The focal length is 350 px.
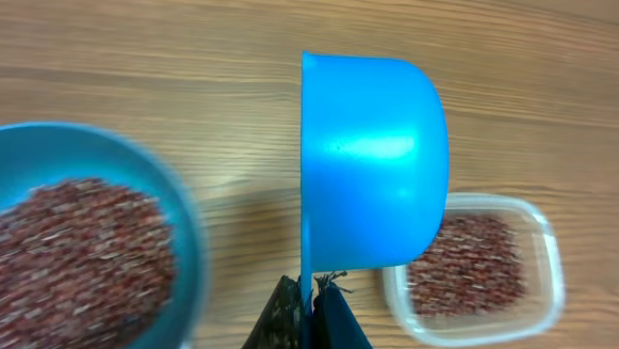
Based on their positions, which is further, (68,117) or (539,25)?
(539,25)

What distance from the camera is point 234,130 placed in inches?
12.88

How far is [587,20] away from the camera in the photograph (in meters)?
0.494

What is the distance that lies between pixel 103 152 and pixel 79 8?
18.2 cm

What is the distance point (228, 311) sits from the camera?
293 mm

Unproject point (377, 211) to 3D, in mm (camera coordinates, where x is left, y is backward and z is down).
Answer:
(-19, -94, 10)

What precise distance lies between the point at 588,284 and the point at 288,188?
1.207ft

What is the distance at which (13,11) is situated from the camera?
30.2 cm

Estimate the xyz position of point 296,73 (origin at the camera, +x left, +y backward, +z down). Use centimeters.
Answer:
(1.3, -35.7, -10.5)

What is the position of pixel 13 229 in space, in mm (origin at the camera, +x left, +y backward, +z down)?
(191, -225, 36)

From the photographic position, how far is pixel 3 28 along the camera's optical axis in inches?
11.69

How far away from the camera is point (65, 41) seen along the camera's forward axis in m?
0.307

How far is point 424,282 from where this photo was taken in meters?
0.310

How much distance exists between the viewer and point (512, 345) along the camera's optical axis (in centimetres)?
35.2

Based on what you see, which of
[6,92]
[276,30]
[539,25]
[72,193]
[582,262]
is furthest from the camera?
[539,25]

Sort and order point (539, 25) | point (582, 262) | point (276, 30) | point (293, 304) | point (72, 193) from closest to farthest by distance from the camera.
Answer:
point (293, 304) < point (72, 193) < point (276, 30) < point (582, 262) < point (539, 25)

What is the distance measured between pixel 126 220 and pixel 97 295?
0.164 feet

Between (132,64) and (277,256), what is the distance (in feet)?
0.721

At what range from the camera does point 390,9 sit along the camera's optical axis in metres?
0.405

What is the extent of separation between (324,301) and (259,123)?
0.274m

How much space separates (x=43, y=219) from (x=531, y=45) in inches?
22.10

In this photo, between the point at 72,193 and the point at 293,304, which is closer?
the point at 293,304
